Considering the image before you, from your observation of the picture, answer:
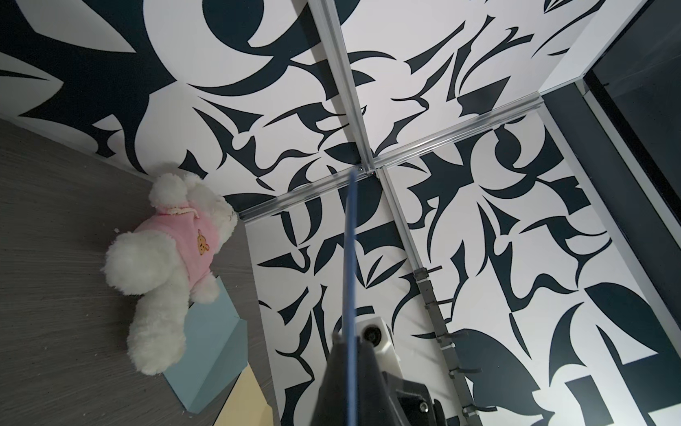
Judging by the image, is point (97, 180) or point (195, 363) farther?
point (195, 363)

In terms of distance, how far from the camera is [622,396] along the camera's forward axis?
23.68 inches

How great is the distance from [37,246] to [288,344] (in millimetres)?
589

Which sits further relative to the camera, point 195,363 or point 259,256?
point 259,256

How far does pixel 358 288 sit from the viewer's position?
2.550ft

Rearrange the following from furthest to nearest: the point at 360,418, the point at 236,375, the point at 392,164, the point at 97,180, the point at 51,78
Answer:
the point at 392,164 > the point at 236,375 > the point at 97,180 > the point at 51,78 > the point at 360,418

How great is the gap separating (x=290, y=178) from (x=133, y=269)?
19.81 inches

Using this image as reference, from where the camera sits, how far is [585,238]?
0.68 meters

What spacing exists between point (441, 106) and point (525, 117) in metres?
0.31

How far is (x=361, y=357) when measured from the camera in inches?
3.33

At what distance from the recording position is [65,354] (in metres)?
0.32

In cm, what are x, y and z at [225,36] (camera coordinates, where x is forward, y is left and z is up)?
(35.8, 15.1, 21.8)

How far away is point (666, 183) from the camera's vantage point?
160.0 cm

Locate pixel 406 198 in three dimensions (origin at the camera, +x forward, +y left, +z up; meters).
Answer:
(0.805, -0.199, 0.043)

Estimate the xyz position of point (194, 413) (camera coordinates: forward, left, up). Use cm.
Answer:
(45.7, 23.5, -30.3)

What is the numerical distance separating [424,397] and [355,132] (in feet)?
1.61

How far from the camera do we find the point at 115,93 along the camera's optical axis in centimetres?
38.0

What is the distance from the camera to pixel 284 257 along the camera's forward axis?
33.16 inches

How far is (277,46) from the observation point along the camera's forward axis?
394 mm

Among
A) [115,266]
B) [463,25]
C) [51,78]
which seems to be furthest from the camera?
[463,25]

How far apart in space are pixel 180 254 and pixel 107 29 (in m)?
0.27

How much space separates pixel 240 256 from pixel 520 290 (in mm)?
736

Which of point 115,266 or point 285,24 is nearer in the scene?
point 115,266
